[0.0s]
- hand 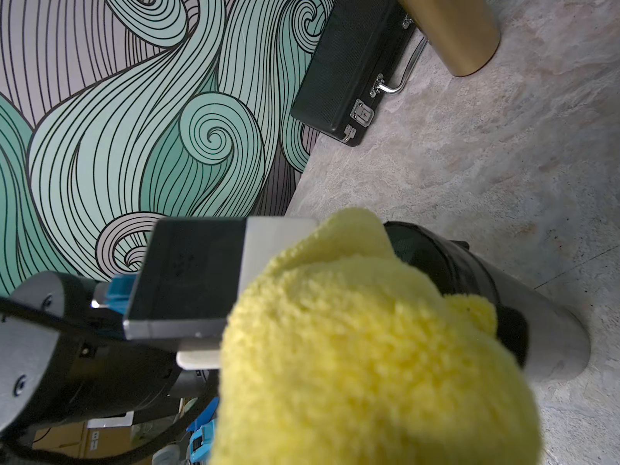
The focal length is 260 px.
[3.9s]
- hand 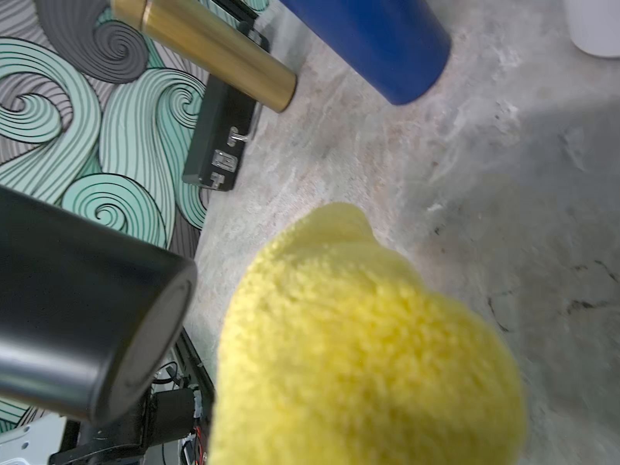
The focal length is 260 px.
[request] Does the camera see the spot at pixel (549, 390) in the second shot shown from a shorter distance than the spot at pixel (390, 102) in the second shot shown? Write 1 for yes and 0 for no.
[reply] 1
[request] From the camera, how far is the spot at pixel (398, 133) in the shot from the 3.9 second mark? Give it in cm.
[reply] 23.0 cm
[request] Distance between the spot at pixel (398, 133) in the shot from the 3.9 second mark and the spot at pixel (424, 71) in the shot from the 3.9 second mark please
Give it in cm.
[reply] 4.8 cm
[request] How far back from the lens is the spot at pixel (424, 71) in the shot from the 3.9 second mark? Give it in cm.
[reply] 19.9 cm
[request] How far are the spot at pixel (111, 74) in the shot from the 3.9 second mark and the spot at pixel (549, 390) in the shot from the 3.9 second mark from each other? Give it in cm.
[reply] 80.4 cm
